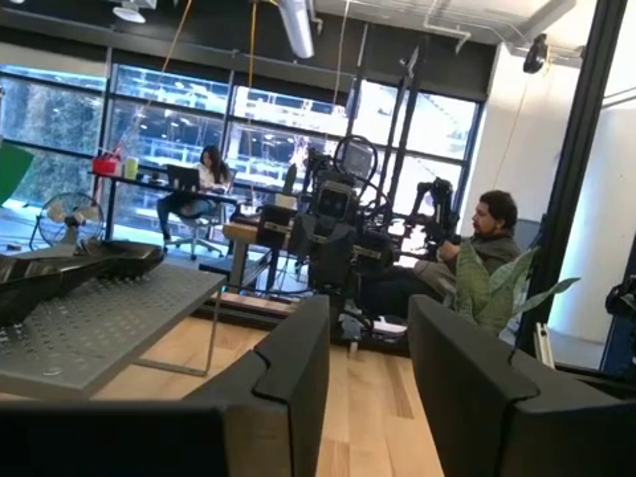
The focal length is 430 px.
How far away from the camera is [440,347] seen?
0.083 metres

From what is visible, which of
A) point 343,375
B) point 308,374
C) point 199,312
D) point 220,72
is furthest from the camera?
point 220,72

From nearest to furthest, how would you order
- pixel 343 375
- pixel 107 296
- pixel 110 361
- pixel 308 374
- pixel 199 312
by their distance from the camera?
1. pixel 308 374
2. pixel 110 361
3. pixel 107 296
4. pixel 343 375
5. pixel 199 312

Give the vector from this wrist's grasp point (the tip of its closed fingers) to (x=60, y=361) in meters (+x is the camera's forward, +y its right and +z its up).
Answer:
(0.163, -0.175, -0.057)

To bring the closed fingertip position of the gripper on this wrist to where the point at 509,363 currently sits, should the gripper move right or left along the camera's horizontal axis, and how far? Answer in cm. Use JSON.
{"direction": "right", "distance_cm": 1.7}

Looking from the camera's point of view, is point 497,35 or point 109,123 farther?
point 109,123

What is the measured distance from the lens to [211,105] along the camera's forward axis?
4.105 metres

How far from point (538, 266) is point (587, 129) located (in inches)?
9.61

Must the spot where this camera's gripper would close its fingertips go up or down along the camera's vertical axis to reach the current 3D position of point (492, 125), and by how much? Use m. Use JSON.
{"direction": "up", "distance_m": 1.016}

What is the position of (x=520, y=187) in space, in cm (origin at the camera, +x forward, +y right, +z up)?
(371.2, 178.3, 44.8)

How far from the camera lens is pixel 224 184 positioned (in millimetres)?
4118

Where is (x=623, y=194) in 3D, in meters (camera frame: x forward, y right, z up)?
(3.252, 2.394, 0.347)

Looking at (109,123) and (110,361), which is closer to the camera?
(110,361)

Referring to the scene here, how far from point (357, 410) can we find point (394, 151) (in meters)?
3.567

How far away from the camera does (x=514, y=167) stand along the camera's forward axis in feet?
12.178

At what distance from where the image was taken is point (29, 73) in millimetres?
4206

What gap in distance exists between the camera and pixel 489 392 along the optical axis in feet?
0.206

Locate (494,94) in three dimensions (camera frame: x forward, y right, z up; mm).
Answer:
(3710, 1555, 1260)

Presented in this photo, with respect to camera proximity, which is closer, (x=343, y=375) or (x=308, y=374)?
(x=308, y=374)

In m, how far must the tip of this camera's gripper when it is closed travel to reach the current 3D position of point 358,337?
0.665

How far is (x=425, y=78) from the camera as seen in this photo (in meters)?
3.865

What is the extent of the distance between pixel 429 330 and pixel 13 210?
506.0 cm

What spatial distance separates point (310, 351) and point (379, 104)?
13.310 ft

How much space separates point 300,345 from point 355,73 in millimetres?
4182

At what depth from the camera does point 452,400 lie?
0.254 feet

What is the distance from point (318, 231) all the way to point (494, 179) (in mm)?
3542

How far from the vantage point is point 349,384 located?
2.007ft
